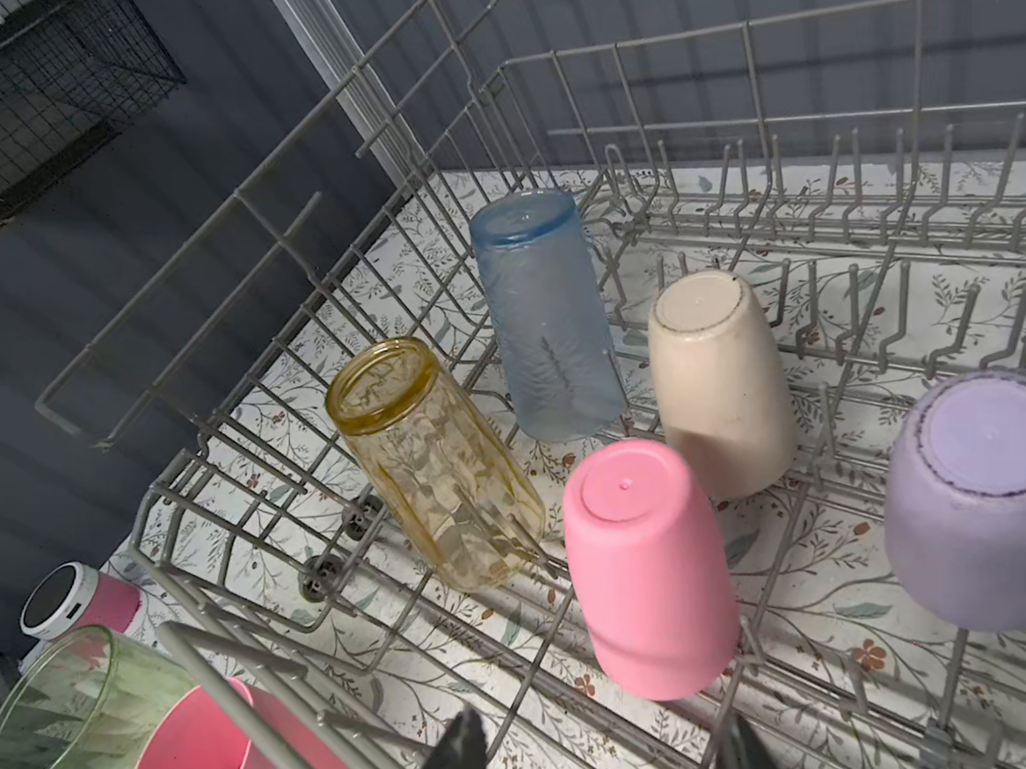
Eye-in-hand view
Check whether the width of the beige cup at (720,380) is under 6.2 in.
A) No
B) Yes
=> B
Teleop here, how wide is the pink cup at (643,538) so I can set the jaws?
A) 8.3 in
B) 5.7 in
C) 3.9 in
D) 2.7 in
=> D
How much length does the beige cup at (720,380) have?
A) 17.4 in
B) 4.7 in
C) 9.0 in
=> B
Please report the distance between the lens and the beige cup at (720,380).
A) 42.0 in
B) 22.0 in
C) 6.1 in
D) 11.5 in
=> D
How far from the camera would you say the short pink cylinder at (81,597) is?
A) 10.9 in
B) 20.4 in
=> B
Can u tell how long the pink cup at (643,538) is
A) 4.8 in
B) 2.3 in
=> A
